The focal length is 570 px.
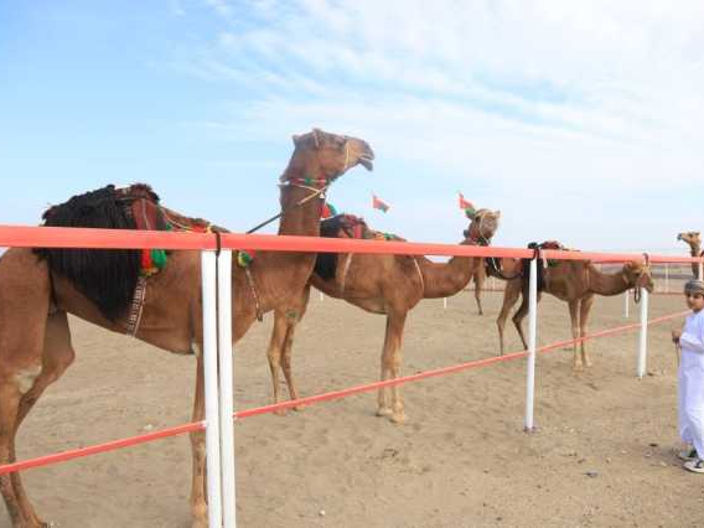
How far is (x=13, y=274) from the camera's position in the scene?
3066 millimetres

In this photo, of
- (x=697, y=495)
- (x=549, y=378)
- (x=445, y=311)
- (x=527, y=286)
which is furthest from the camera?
(x=445, y=311)

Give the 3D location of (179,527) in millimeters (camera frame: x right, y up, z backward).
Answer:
(-1062, -1620, -3534)

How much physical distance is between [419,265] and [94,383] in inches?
197

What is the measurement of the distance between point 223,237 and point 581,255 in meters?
4.21

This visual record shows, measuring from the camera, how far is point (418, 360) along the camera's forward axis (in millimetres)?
10094

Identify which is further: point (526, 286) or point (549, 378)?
point (526, 286)

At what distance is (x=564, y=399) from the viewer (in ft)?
21.9

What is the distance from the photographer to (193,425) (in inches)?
103

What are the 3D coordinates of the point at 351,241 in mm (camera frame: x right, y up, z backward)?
(-3, 131, -3268)

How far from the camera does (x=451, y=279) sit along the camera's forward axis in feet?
22.7

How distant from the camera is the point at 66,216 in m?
3.41

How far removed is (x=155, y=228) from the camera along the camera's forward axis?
3.57 m

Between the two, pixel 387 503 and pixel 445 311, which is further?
pixel 445 311

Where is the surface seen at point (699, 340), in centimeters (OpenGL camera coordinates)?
(268, -59, -433)

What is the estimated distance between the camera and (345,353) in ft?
34.7

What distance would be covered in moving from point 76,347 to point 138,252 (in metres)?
9.18

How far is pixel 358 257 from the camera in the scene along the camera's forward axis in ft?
21.4

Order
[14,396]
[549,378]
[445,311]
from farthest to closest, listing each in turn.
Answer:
1. [445,311]
2. [549,378]
3. [14,396]

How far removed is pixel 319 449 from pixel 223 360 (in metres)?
2.70

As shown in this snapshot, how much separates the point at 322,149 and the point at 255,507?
8.26ft

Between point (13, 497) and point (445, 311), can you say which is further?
point (445, 311)

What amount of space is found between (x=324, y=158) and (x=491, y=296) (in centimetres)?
2065
